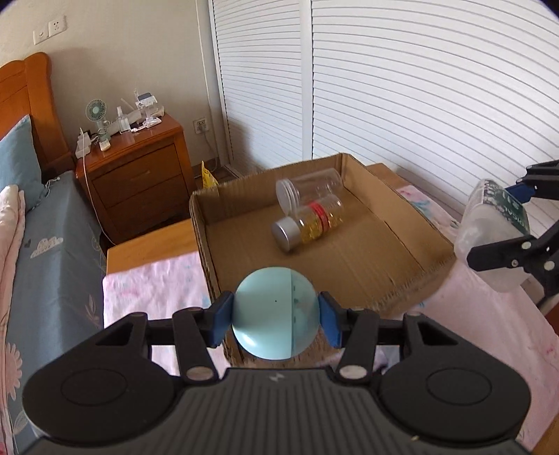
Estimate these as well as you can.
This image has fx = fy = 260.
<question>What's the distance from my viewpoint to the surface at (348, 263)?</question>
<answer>12.2 inches</answer>
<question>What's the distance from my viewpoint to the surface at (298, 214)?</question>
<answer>12.5 inches</answer>
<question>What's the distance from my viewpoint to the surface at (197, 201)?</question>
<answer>13.8 inches</answer>
